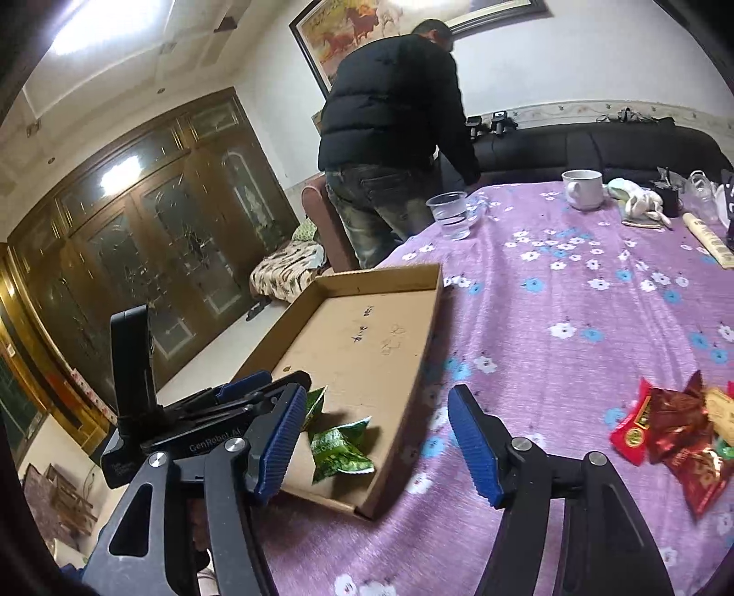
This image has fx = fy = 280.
Which object, the spot at pixel [177, 368] or the spot at pixel [324, 507], has more distance to the camera? Answer: spot at pixel [177, 368]
Camera distance of the spot at pixel [414, 336] (m)? Just the number. Answer: 0.309
How far does the spot at pixel [282, 136] lie from the point of view of this shot (m)? Just the number. Answer: 2.546
what depth is the spot at pixel [280, 304] at
[m] Just the number. Answer: 2.671
What is the Euclidean distance between the spot at pixel [414, 336] and the spot at pixel [282, 136] (m)? Just the number. Answer: 3.183
